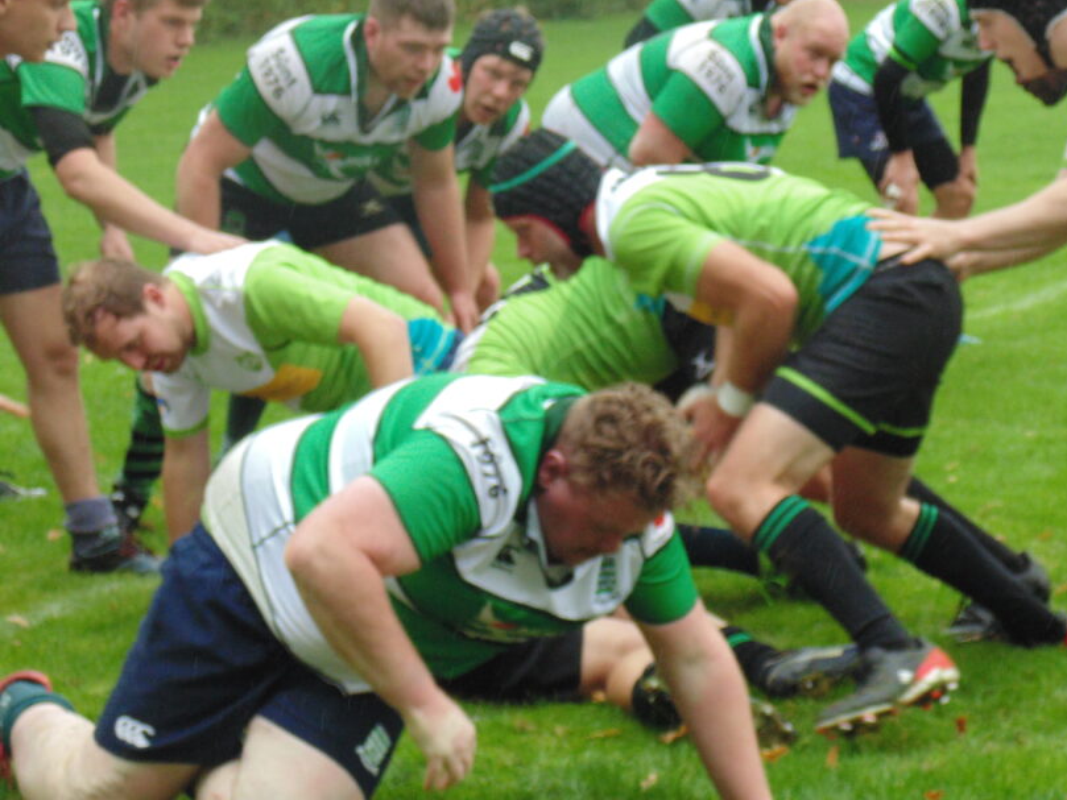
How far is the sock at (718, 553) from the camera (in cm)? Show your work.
Endpoints: (683, 544), (758, 555)
True size: about 15.4 cm
Apparent size = sqrt((758 - 683)^2 + (555 - 544)^2) = 76 px
Focal length: about 3820 px
Depth = focal length * true size / apparent size = 3820 * 15.4 / 76 = 774.1 cm
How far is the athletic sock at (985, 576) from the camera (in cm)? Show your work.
Endpoints: (912, 525), (1064, 643)
True size: about 36.4 cm
Apparent size = sqrt((1064 - 912)^2 + (643 - 525)^2) = 192 px
Depth = focal length * true size / apparent size = 3820 * 36.4 / 192 = 724.2 cm
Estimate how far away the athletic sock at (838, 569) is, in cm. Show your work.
Endpoints: (772, 508), (915, 643)
True size: about 35.4 cm
Apparent size = sqrt((915 - 772)^2 + (643 - 508)^2) = 197 px
Depth = focal length * true size / apparent size = 3820 * 35.4 / 197 = 686.4 cm
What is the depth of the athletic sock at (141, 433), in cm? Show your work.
Endpoints: (151, 392), (133, 495)
True size: about 22.6 cm
Apparent size = sqrt((151 - 133)^2 + (495 - 392)^2) = 105 px
Depth = focal length * true size / apparent size = 3820 * 22.6 / 105 = 822.2 cm
